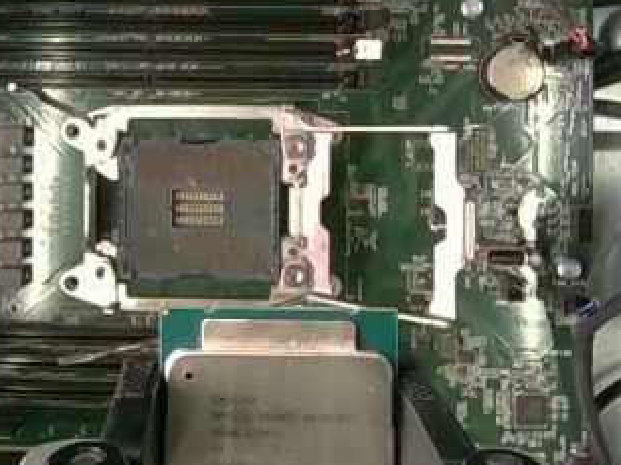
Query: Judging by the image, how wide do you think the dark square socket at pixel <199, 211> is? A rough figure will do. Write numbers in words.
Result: Fifty-seven millimetres
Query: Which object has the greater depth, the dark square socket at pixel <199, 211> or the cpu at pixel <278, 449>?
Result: The dark square socket
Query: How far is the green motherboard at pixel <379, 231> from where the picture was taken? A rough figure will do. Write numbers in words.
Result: Two hundred ninety-six millimetres
